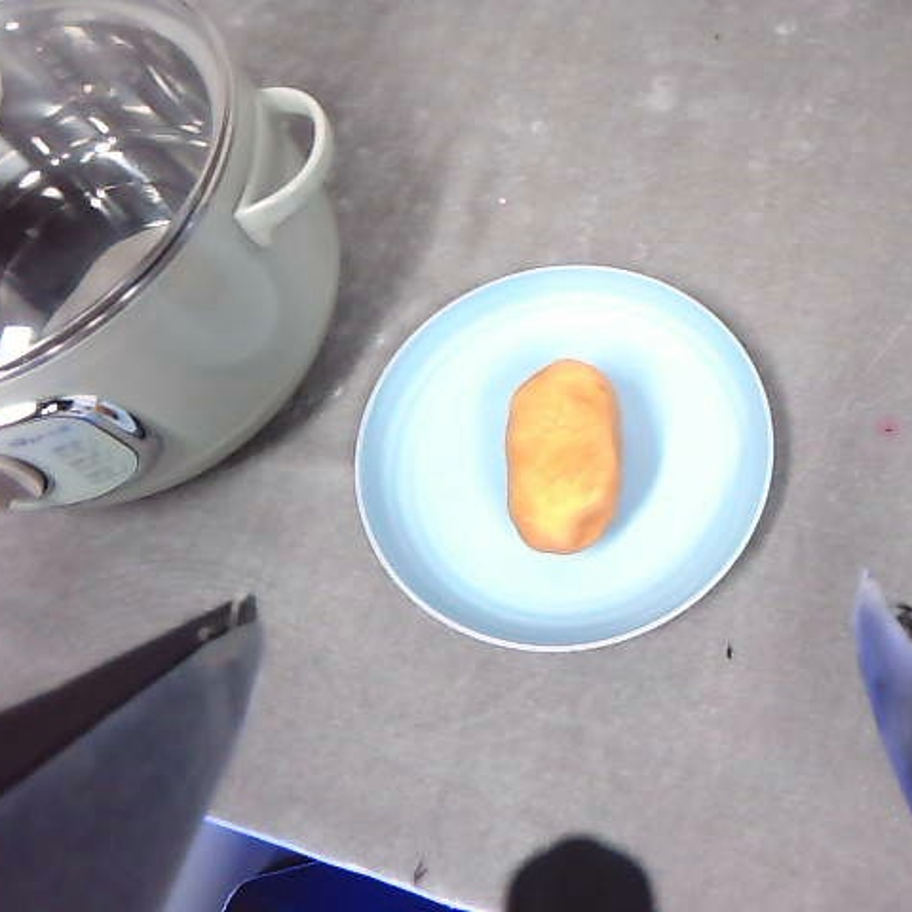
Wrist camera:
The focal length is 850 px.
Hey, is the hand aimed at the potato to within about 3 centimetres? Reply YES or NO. NO.
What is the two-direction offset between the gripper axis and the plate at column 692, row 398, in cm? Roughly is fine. The in-plane displacement from the gripper axis to the plate at column 692, row 398 amounts to 6 centimetres to the right and 6 centimetres down.
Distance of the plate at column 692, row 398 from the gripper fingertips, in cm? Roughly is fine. Distance from the claw tips to the plate is estimated at 30 centimetres.
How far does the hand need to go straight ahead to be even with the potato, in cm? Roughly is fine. Counting only the direction the gripper points, the potato is ahead of the jaw tips by 23 centimetres.
